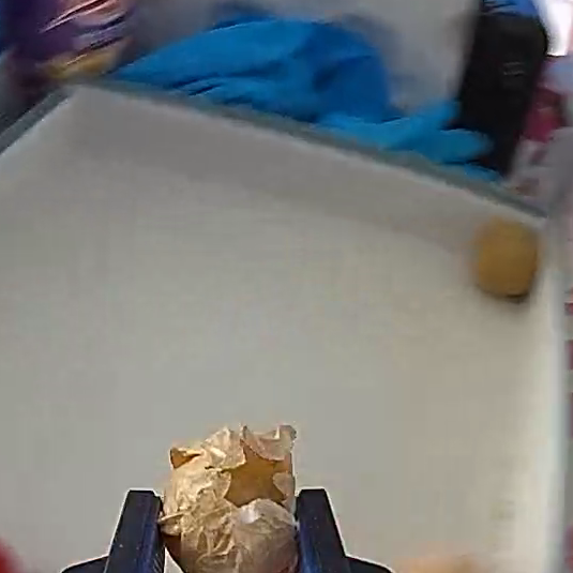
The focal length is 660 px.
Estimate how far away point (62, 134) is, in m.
0.26
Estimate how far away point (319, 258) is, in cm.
24.4
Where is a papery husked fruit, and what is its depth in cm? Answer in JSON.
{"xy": [229, 511], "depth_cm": 10.6}
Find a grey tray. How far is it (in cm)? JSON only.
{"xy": [69, 302], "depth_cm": 21.9}
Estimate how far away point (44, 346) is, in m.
0.21
